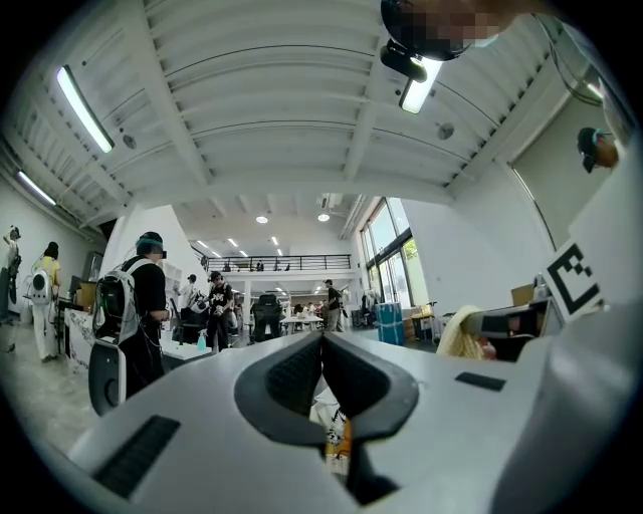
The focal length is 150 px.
The distance from the camera to the spot at x=382, y=262 is 18.3 ft.
The spot at x=299, y=320 and the spot at x=287, y=238 differ in depth, and the closer of them is the spot at x=299, y=320.
The spot at x=340, y=176 sits 6.3 ft from the camera.
For the spot at x=249, y=228 versus the spot at x=425, y=343, closer to the camera is the spot at x=425, y=343.
The spot at x=267, y=186 has a depth from the camera of 5.9 ft.
